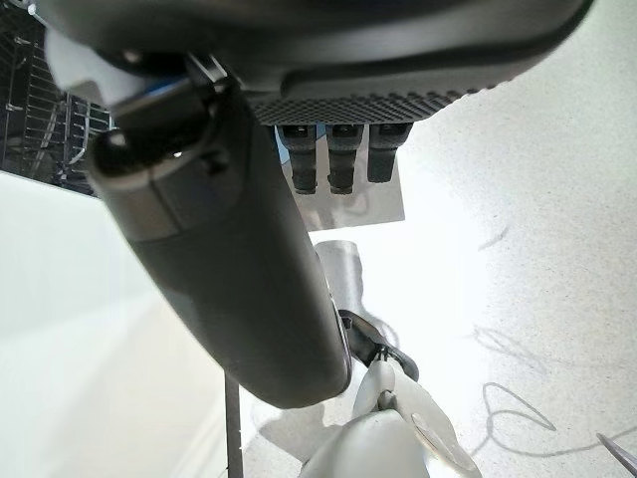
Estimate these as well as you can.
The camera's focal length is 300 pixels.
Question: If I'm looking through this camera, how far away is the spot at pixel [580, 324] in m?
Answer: Roughly 0.565 metres

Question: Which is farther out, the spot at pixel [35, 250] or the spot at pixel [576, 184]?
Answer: The spot at pixel [576, 184]

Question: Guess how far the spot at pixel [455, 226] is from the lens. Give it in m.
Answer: Roughly 0.625 metres

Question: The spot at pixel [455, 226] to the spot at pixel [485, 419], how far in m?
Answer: Roughly 0.382 metres

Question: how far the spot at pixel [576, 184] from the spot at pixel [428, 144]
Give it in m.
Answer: Roughly 0.295 metres

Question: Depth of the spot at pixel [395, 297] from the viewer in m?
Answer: Roughly 0.635 metres

